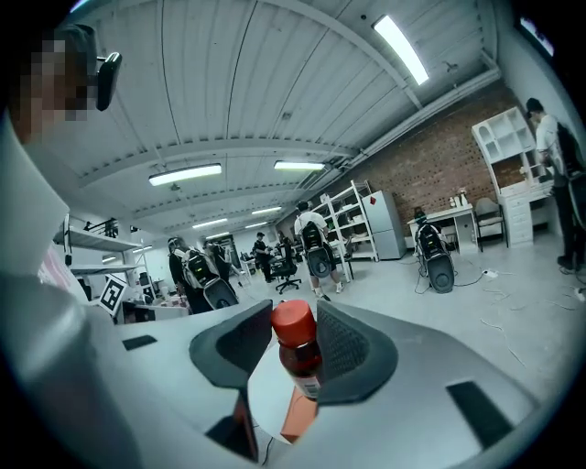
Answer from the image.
Depth reading at pixel (319, 276)?
A. 2.09 meters
B. 4.11 meters
C. 8.11 meters
A.
If you measured from the camera, would pixel (400, 289) or pixel (238, 212) be closer?
A. pixel (400, 289)
B. pixel (238, 212)
A.
how far pixel (385, 256) from pixel (238, 212)
A. 5.20 meters
B. 2.94 meters
C. 1.67 meters
D. 9.18 meters
A.
